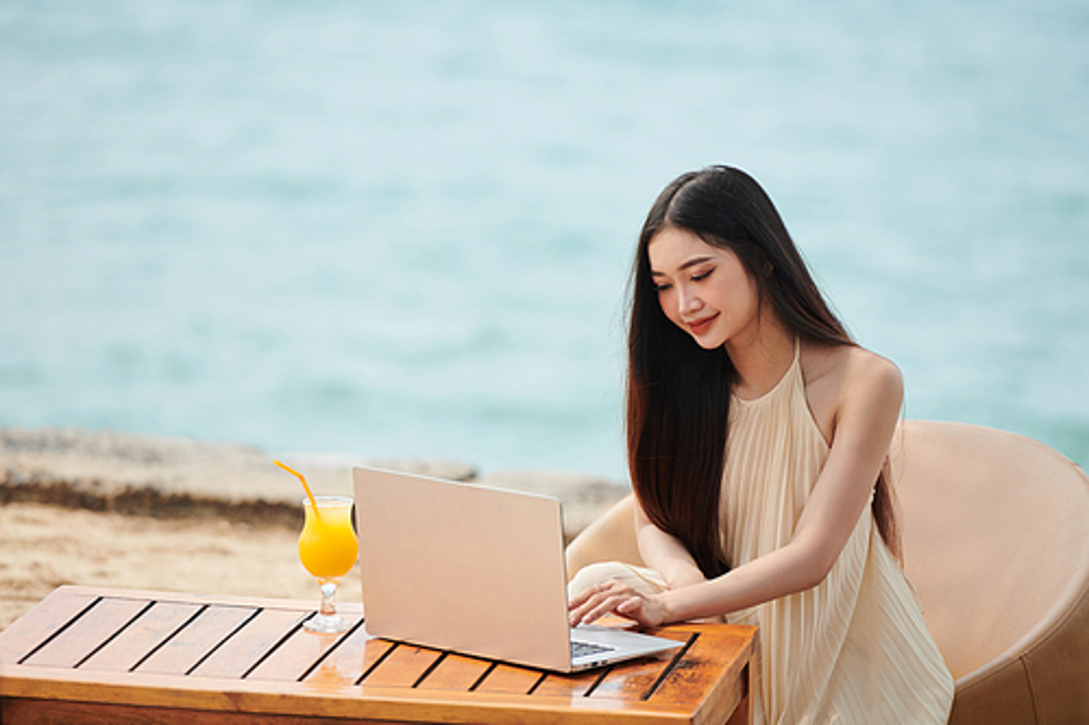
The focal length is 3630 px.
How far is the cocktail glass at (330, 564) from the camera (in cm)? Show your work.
Edge pixels: (328, 497), (328, 632)
Real size ≈ 18.1 cm
Apparent size = 632 − 497 = 135 px
Distance = focal length × real size / apparent size = 3630 × 18.1 / 135 = 486.7 cm
